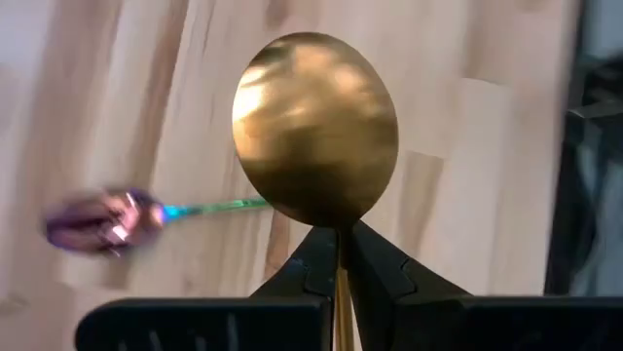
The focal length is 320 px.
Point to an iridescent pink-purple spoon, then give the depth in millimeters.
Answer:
[101,219], 193 millimeters

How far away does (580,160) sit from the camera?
0.269 m

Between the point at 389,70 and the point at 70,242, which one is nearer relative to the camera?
the point at 70,242

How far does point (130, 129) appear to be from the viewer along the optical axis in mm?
219

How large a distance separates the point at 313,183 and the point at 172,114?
0.580 feet

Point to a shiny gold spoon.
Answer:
(314, 129)

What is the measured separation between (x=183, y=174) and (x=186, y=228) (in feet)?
0.126

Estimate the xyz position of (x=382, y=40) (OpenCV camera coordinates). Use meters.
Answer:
(0.055, -0.109, 0.250)

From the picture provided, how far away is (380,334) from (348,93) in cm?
5.8

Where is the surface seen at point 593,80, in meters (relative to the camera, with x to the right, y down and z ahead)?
(0.245, -0.085, 0.274)

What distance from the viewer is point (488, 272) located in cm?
25.2

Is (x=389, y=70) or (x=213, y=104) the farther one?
(x=389, y=70)

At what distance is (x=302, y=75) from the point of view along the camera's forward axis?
8.2 cm

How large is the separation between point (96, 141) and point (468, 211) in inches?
11.07

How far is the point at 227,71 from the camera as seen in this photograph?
9.09 inches

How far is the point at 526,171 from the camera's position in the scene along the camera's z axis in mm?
262

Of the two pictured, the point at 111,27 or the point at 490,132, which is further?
the point at 490,132

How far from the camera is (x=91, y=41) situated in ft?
0.715

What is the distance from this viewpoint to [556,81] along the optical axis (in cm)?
27.1
